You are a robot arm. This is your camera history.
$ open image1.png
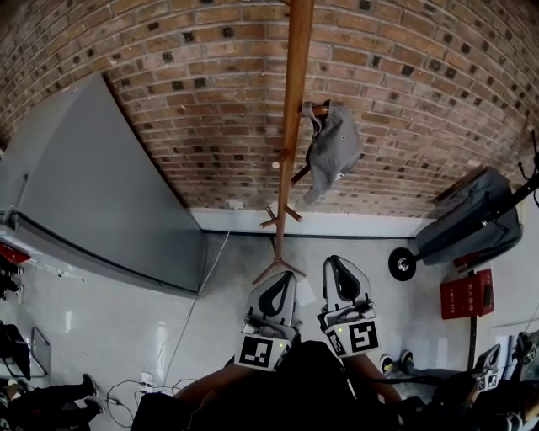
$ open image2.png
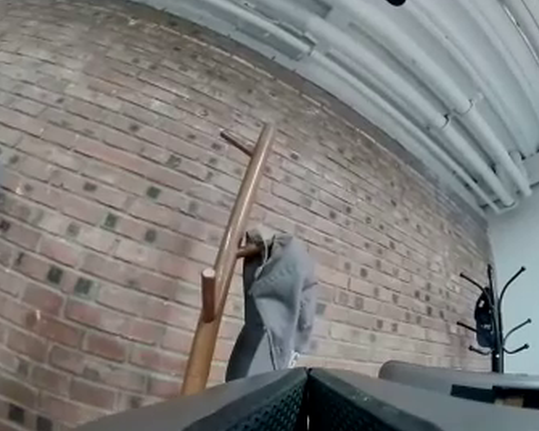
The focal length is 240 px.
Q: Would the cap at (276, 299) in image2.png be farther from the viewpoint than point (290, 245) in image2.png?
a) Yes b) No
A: b
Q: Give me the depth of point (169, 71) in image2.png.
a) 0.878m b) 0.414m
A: a
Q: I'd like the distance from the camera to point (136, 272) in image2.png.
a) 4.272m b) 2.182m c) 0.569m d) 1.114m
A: c
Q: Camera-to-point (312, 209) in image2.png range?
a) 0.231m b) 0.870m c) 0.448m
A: b
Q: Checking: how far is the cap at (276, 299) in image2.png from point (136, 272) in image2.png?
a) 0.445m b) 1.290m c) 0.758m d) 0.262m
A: a
